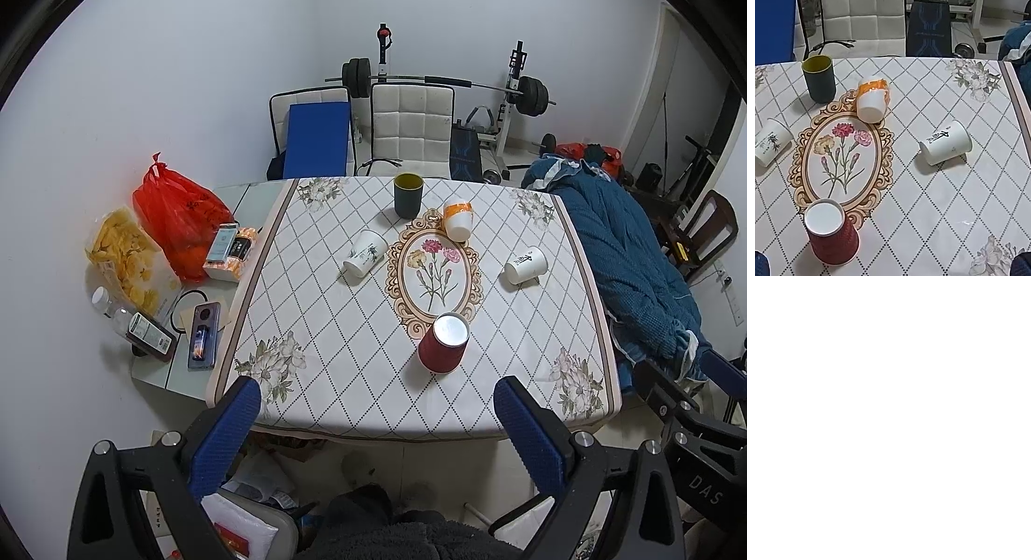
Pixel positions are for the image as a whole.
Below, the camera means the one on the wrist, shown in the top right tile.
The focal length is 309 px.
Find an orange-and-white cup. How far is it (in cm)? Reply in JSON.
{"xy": [872, 99], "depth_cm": 66.0}
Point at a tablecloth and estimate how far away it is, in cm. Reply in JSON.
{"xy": [941, 208], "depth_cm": 57.7}
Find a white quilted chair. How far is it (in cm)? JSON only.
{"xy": [864, 4], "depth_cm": 131.2}
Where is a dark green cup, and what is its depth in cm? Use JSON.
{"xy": [819, 78], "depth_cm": 67.6}
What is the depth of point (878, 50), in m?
1.401
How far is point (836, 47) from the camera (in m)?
1.418
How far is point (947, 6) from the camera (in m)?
2.105
